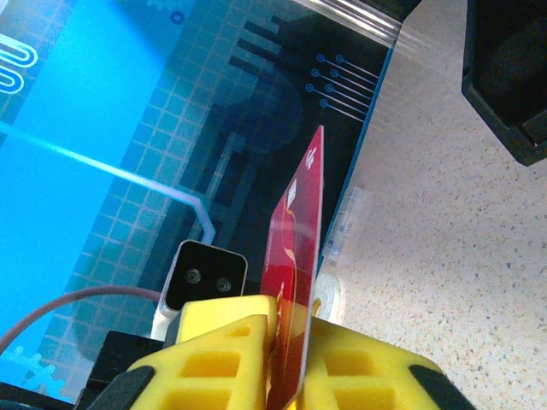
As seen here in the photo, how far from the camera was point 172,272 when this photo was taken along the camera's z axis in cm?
18.5

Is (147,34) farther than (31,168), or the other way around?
(147,34)

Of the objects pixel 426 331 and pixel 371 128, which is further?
pixel 371 128

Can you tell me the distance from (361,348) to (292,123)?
65.0 cm

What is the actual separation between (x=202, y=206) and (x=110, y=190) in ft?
0.54

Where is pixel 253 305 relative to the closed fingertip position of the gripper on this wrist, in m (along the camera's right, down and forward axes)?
(-0.008, -0.004, 0.012)

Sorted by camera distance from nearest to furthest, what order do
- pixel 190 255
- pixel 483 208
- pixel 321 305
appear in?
pixel 190 255 → pixel 483 208 → pixel 321 305

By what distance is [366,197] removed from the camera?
528 millimetres

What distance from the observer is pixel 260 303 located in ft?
0.34

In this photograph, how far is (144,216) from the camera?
0.61m

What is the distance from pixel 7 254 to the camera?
1.850 ft

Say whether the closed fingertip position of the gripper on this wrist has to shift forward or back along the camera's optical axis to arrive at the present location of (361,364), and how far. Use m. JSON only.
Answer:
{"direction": "back", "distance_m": 0.022}

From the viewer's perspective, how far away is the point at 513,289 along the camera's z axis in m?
0.23

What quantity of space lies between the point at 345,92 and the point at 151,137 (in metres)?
0.41

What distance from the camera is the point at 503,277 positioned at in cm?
23.7

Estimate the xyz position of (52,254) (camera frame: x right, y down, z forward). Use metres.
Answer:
(-0.387, 0.080, 0.577)

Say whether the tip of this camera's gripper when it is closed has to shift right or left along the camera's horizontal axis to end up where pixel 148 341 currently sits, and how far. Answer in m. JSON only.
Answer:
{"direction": "left", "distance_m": 0.060}

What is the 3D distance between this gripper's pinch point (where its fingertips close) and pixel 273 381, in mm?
14

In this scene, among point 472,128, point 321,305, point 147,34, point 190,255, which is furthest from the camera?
point 147,34

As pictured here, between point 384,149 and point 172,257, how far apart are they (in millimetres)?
417

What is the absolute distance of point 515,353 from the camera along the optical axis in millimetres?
208

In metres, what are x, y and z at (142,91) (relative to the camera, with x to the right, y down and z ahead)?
(-0.252, -0.222, 0.633)

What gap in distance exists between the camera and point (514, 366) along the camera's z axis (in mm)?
206

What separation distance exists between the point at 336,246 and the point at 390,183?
0.14m

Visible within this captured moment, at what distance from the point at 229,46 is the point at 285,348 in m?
0.70

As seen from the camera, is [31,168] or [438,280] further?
[31,168]

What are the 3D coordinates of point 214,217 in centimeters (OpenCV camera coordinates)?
(-11.4, 1.7, 63.9)
